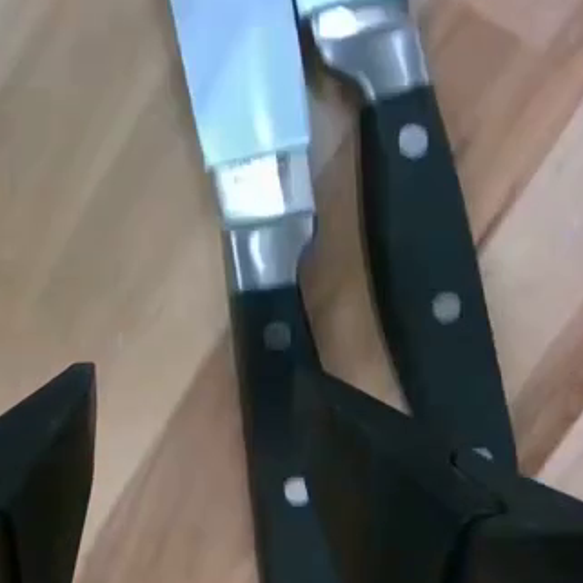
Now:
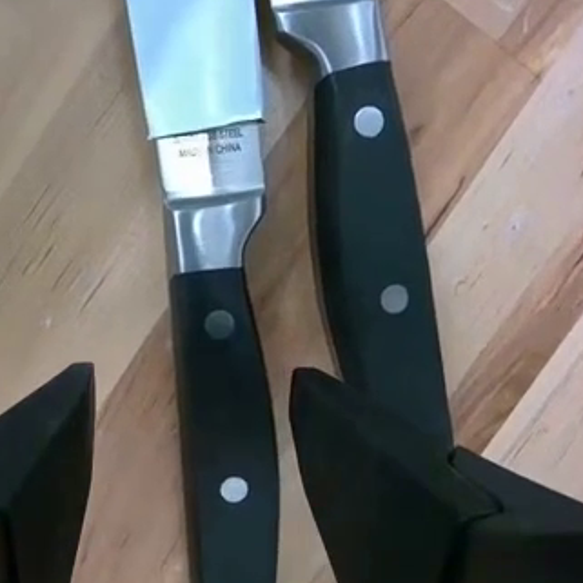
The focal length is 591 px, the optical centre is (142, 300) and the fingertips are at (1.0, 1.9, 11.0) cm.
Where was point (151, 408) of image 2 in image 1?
[219, 416]
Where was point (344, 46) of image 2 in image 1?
[386, 71]
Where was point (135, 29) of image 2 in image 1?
[187, 71]
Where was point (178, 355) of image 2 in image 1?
[240, 365]
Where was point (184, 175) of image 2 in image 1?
[238, 200]
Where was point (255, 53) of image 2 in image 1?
[300, 84]
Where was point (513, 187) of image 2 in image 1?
[568, 192]
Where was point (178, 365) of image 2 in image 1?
[240, 375]
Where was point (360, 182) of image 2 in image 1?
[406, 199]
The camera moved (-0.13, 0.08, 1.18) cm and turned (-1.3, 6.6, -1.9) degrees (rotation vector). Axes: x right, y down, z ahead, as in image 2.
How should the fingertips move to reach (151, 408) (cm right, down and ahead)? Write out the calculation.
Same point in image 1: (219, 416)
Lens distortion: small
With the camera's turn undone = (219, 416) rotated by (1.3, -6.6, 1.9) degrees = (147, 403)
Disparity in y = 403 − 408 = -5 px, too small to triangulate
Depth by eye ≈ 13.7 cm
Right of the camera = (x − centre x) × depth ÷ focal length = (151 − 142) × 13.7 ÷ 591 = 0.2 cm
Down from the camera = (y − centre y) × depth ÷ focal length = (408 − 300) × 13.7 ÷ 591 = 2.5 cm
From the fingertips = (right, down, depth) − fingertips = (0.2, 2.5, 13.7) − (1.0, 1.9, 11.0) = (-0.8, 0.6, 2.7) cm
Between the fingers? no
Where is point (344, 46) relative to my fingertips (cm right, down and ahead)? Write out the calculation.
Same point in image 1: (386, 71)
Lens distortion: small
With the camera's turn undone = (386, 71) rotated by (1.3, -6.6, 1.9) degrees = (319, 72)
Disparity in y = 72 − 46 = 26 px
Pixels from centre = 72 − 300 = -228 px
Depth = (focal length × move down − pixels from centre × move ahead) ÷ disparity = (591 × 0.08 − (-228) × 1.18) ÷ 26 = (47.28 − (-269.04)) ÷ 26 = 316.32 ÷ 26 = 12.2 cm
Right of the camera = (x − centre x) × depth ÷ focal length = (344 − 142) × 12.2 ÷ 591 = 4.2 cm
Down from the camera = (y − centre y) × depth ÷ focal length = (46 − 300) × 12.2 ÷ 591 = -5.2 cm
From the fingertips = (right, down, depth) − fingertips = (4.2, -5.2, 12.2) − (1.0, 1.9, 11.0) = (3.2, -7.1, 1.2) cm
Between the fingers? no
